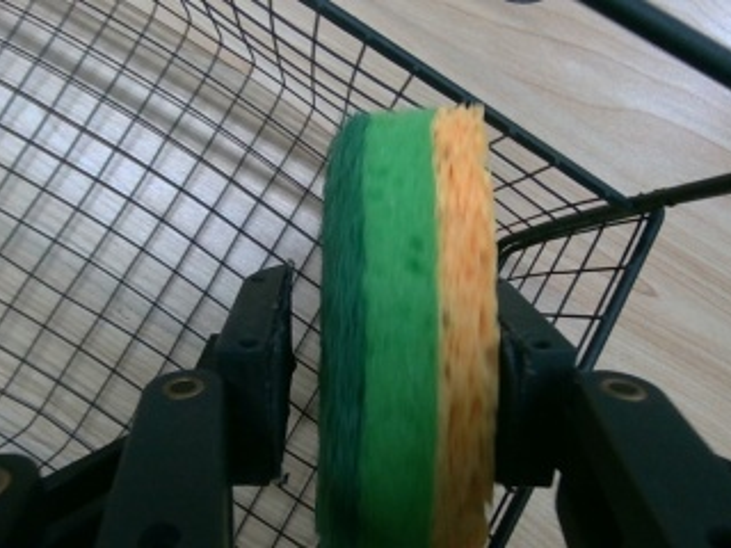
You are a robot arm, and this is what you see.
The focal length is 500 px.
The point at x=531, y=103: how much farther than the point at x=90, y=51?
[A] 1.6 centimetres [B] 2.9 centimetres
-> [B]
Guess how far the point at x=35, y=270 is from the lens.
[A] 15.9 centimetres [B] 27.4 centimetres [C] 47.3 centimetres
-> [A]
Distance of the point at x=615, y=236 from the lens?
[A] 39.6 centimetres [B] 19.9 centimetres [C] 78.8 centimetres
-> [B]
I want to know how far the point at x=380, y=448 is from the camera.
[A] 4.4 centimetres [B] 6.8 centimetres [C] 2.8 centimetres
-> [B]
